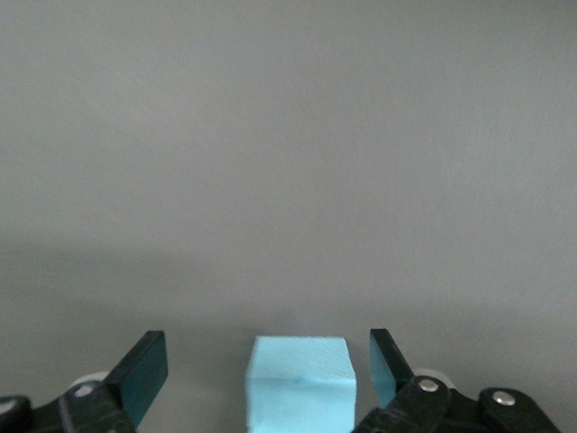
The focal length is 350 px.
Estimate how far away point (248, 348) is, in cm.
23.5
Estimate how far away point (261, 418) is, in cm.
18.6
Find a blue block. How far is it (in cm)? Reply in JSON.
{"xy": [299, 384], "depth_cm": 18.3}
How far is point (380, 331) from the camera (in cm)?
14.4
